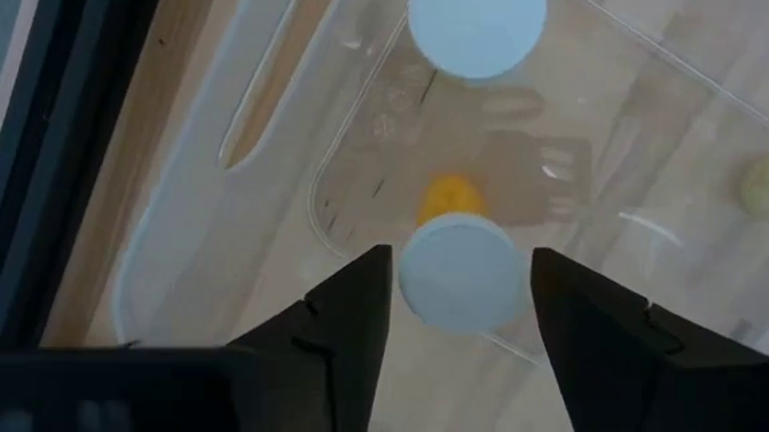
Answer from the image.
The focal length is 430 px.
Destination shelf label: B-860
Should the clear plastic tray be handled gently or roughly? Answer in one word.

Gently

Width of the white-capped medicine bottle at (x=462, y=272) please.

about 2.4 cm

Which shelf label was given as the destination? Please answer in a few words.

Shelf label B-860

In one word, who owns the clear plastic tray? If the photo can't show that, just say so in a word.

Unknown

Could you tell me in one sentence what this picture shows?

Two dark gripper fingers are positioned around a round white-topped object over a clear plastic tray, with another white-topped object and something orange nearby.

